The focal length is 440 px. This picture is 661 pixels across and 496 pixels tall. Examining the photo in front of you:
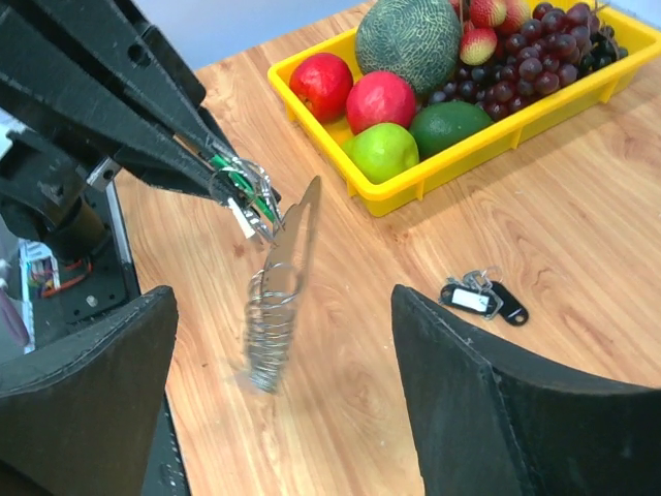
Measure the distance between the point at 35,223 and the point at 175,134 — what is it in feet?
0.955

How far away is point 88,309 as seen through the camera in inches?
17.44

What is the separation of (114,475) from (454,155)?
411 mm

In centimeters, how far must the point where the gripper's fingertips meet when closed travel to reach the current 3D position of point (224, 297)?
31.5

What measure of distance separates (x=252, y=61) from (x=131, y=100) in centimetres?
53.3

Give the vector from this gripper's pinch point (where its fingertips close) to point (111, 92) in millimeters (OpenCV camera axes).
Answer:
(-67, -80, 21)

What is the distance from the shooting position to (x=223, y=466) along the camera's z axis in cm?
36.4

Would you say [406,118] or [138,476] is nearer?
[138,476]

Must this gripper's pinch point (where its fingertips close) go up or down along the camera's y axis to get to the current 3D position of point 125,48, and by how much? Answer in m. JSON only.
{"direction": "up", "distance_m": 0.095}

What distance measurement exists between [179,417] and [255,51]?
53.5 cm

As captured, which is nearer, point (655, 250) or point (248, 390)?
point (248, 390)

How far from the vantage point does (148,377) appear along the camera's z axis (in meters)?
0.115

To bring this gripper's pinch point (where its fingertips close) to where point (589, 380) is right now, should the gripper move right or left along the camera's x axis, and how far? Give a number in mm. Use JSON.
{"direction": "right", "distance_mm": 63}

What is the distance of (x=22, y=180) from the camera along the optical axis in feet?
1.206

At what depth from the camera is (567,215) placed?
1.528 ft

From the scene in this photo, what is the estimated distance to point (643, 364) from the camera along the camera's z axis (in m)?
0.385

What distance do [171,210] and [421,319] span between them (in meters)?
0.459

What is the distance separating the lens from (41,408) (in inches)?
2.54

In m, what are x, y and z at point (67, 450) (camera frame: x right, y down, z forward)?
(-0.046, 0.035, 0.072)

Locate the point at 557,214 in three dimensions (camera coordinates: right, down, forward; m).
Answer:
(0.226, -0.034, 0.468)

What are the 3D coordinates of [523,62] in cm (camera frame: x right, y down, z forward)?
(18.8, -18.3, 45.5)

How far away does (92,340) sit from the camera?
0.305ft

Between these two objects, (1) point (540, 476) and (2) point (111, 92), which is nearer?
(1) point (540, 476)

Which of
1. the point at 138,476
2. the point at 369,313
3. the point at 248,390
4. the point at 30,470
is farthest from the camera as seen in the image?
the point at 369,313

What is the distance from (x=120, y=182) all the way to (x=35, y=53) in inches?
17.15

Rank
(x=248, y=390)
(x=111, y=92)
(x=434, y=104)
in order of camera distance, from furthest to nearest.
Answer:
(x=434, y=104)
(x=248, y=390)
(x=111, y=92)

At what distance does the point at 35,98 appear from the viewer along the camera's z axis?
0.511 ft
